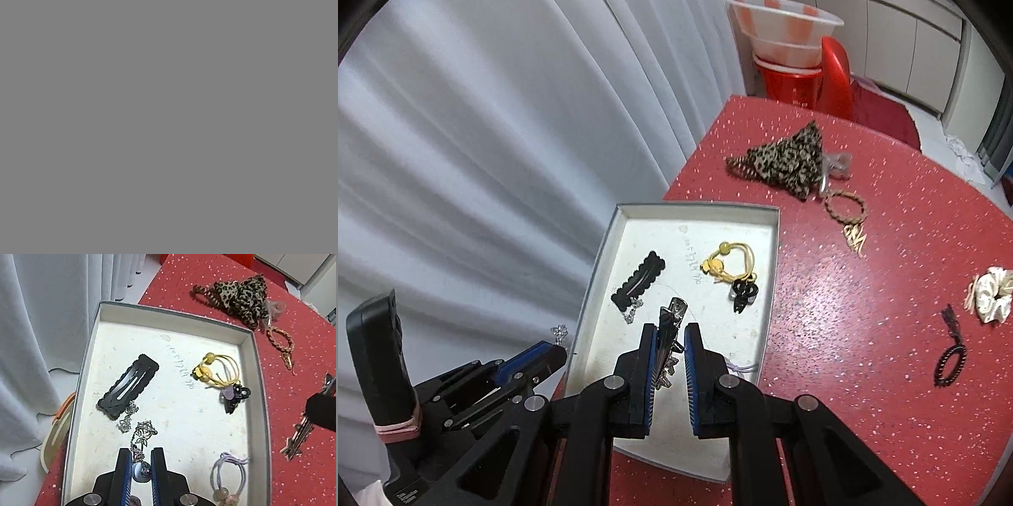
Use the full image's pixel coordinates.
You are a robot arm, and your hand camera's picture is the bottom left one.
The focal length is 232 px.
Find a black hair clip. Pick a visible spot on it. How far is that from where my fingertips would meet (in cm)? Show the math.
Where the fingertips would meet: pixel (141, 455), depth ~ 13.1 cm
Black hair clip: pixel (128, 387), depth ~ 25.3 cm
Forward = object depth - fingertip depth = 25.3 - 13.1 = 12.2 cm
Right of the fingertips ~ -1.4 cm
Down from the fingertips ~ -4.4 cm
Straight-line distance = sqrt(forward**2 + right**2 + down**2) = sqrt(12.2**2 + (-1.4)**2 + (-4.4)**2) = 13.0 cm
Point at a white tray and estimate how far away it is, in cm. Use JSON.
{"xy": [259, 379], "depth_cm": 26.0}
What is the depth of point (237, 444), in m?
0.254
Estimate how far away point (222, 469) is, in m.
0.240
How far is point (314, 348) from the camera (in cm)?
36.0
